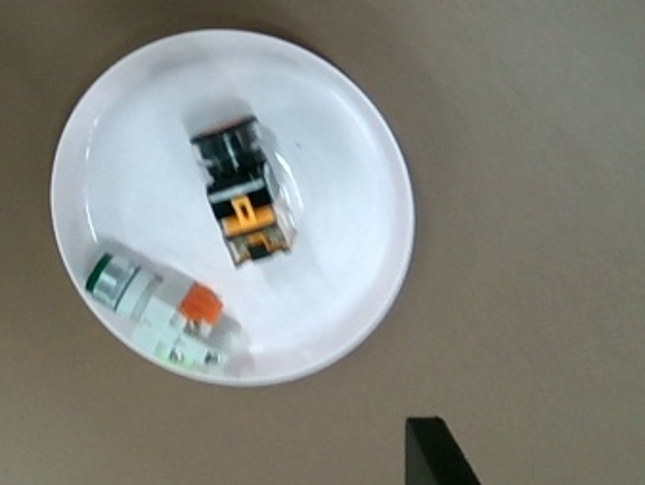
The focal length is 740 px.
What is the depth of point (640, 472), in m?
0.380
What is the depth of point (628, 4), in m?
0.329
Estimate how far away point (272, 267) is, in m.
0.388
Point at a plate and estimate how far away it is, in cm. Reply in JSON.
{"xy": [305, 303], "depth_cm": 38.9}
